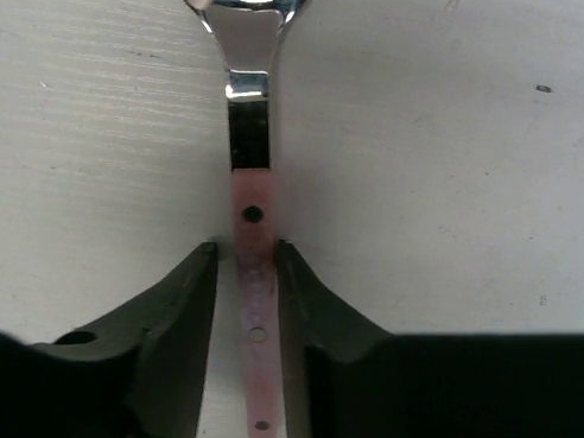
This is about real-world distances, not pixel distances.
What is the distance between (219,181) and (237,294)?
0.04 m

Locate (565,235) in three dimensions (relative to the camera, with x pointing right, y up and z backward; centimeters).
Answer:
(8.6, -0.5, -15.0)

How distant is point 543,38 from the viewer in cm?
12.2

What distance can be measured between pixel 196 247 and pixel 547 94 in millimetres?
110

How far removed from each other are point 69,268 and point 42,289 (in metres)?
0.01

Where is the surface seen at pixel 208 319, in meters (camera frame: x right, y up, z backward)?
(-0.023, -0.028, -0.129)

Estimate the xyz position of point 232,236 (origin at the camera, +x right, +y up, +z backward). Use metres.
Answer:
(-0.019, -0.006, -0.146)

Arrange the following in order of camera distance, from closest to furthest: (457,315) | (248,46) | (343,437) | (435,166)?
1. (343,437)
2. (248,46)
3. (435,166)
4. (457,315)

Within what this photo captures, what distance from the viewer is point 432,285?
15.8cm

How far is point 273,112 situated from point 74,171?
0.203ft

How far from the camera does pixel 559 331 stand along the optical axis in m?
0.17

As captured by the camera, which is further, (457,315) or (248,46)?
(457,315)

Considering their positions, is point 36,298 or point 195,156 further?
point 36,298

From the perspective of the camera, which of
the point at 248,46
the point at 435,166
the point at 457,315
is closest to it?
the point at 248,46

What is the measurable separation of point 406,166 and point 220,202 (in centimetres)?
5.6

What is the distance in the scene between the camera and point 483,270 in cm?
15.6

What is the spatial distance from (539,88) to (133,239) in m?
0.13

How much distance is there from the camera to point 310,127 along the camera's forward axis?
0.13 metres

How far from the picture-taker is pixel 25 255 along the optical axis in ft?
0.48

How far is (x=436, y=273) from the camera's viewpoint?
6.13 inches

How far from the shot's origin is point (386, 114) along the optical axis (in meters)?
0.13

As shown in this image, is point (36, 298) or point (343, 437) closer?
point (343, 437)

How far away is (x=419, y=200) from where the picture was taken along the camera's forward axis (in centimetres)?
14.3
